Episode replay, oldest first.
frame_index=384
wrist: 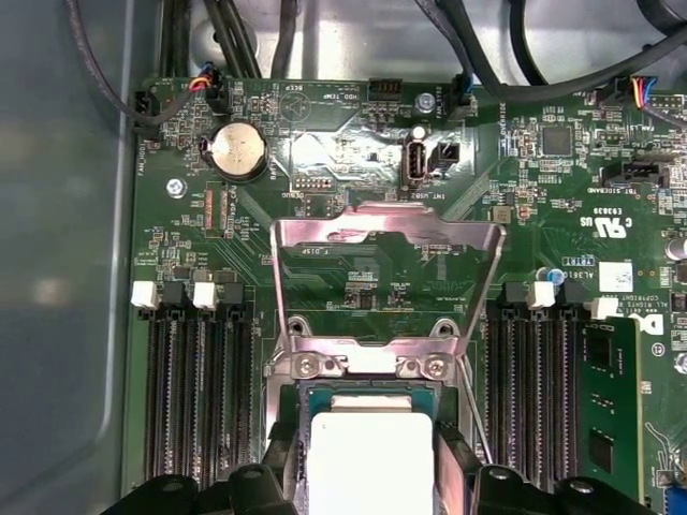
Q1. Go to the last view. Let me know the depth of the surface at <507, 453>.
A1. 155 mm.

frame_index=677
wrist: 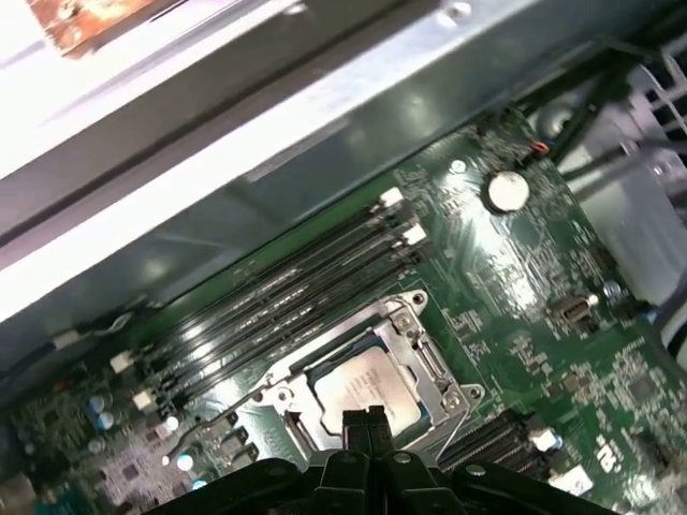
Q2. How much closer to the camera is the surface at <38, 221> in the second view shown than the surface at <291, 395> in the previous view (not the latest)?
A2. 91 mm.

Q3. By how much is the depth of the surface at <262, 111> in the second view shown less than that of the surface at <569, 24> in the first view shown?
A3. 118 mm.

